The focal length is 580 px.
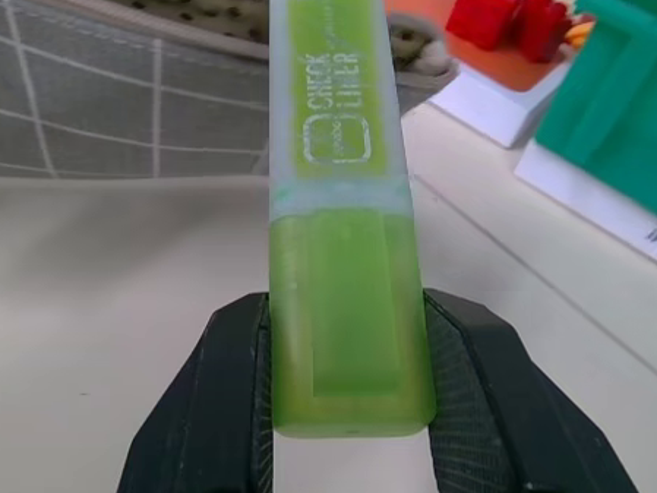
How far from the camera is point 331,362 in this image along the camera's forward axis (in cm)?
8.5

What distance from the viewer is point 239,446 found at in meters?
0.060

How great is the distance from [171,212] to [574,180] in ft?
0.671

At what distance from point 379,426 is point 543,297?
218mm

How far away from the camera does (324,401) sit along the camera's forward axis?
0.269ft

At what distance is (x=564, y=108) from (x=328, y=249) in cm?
23.4

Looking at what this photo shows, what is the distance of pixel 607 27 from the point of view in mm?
254

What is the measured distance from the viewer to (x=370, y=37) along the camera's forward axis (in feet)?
0.405

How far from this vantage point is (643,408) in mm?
248

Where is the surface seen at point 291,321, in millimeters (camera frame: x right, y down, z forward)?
(-6, 11, 88)

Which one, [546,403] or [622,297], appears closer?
[546,403]

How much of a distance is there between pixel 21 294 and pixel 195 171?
0.278 ft

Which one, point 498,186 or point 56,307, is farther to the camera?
point 498,186

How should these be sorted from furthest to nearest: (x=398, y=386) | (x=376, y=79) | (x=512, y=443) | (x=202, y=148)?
(x=202, y=148)
(x=376, y=79)
(x=398, y=386)
(x=512, y=443)

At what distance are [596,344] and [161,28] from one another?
22.4cm

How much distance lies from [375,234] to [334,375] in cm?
2.5

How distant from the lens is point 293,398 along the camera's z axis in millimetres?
83

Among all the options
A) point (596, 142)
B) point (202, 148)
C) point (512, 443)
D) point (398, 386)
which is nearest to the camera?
point (512, 443)

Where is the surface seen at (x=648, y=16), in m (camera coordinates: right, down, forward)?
(0.128, -0.092, 0.242)

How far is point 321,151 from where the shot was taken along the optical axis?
0.105 metres

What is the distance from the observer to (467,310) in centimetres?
8.6

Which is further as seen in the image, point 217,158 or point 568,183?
point 568,183

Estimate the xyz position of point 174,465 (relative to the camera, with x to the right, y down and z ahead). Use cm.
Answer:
(-1.6, 2.3, 5.9)
